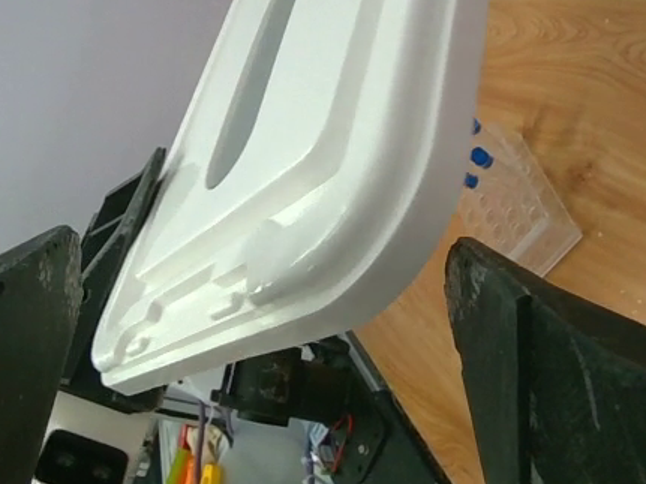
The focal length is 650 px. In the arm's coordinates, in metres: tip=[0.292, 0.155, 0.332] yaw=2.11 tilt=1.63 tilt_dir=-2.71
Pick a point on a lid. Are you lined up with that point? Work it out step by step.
Lid: pixel (315, 170)
Spot straight below the gripper: (281, 246)
Error right in the image ≈ 0.013 m
Error up in the image ≈ 0.014 m
Image right, in the arm's axes = (cos(yaw), sin(yaw)) = (cos(2.11), sin(2.11)) = (-0.513, 0.858)
Image up, in the arm's axes = (-sin(yaw), cos(yaw)) = (-0.858, -0.513)
Move = error right × image right + error up × image up = 0.013 × (-0.513, 0.858) + 0.014 × (-0.858, -0.513) = (-0.019, 0.004) m
Goal = tip + move = (0.292, 0.155) + (-0.019, 0.004) = (0.273, 0.159) m
Length of the move = √((-0.019)² + 0.004²) = 0.019 m
Lined up (within 0.02 m)? 0.019 < 0.02, so yes
